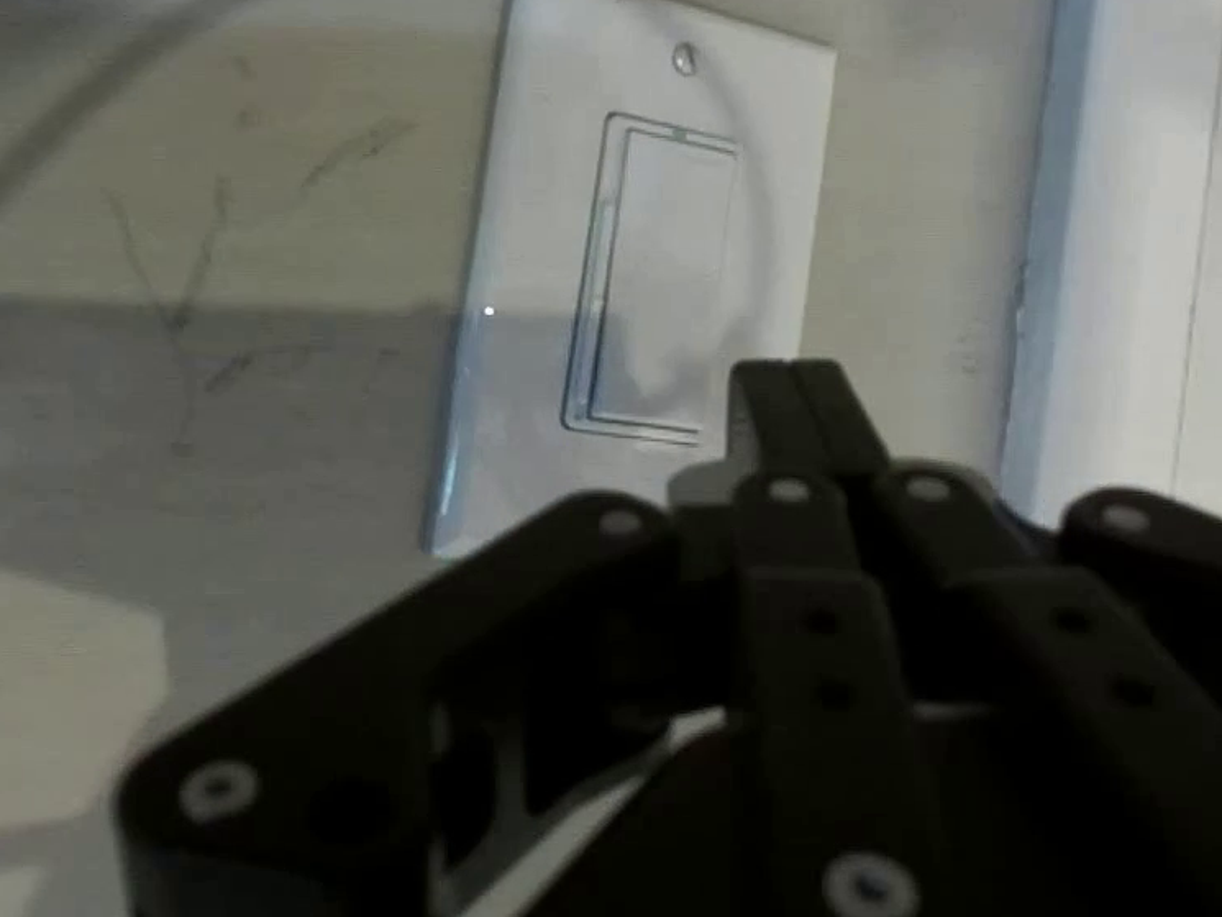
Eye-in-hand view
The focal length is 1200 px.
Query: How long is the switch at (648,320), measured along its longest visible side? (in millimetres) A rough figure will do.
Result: My estimate is 66 millimetres.
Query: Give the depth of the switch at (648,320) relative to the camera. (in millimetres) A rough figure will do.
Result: Its depth is about 254 millimetres.
